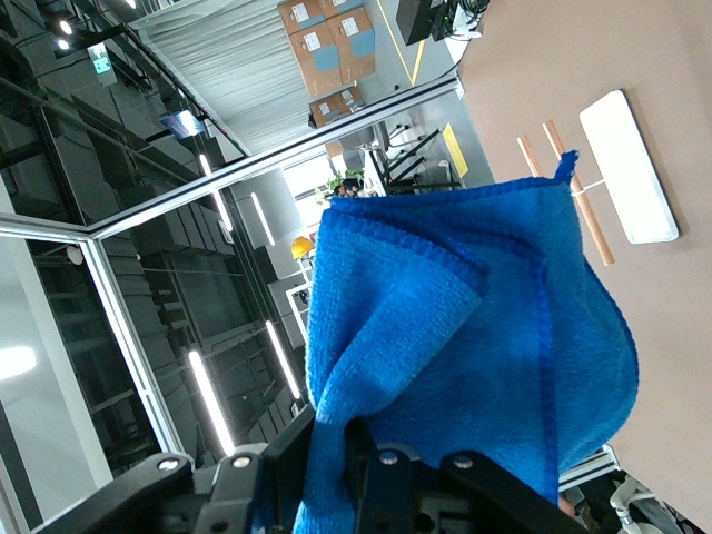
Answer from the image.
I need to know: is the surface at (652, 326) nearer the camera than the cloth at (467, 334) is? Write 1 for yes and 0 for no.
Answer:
0
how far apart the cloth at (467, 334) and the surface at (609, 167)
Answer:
Estimated: 71.1 centimeters.
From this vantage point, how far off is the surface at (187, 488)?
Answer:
It's roughly 10.5 centimeters from the lens.
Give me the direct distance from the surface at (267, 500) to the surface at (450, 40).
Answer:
Around 132.2 centimeters, point to point.
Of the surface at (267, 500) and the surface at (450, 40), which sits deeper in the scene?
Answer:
the surface at (450, 40)
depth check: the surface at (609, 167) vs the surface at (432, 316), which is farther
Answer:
The surface at (609, 167) is the more distant one.
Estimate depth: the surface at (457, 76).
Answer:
I'd estimate 121.1 centimeters.
